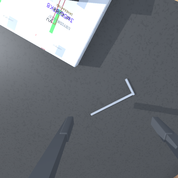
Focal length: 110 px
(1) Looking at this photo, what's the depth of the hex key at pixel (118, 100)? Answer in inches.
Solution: About 7.5 inches
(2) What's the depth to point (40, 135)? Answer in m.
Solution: About 0.232 metres
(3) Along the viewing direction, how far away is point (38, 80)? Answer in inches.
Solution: About 7.6 inches
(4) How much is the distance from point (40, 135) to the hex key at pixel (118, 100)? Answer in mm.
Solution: About 172 millimetres
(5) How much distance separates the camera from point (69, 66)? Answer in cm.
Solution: About 18.1 centimetres
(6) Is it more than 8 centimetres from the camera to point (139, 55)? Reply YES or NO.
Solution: YES
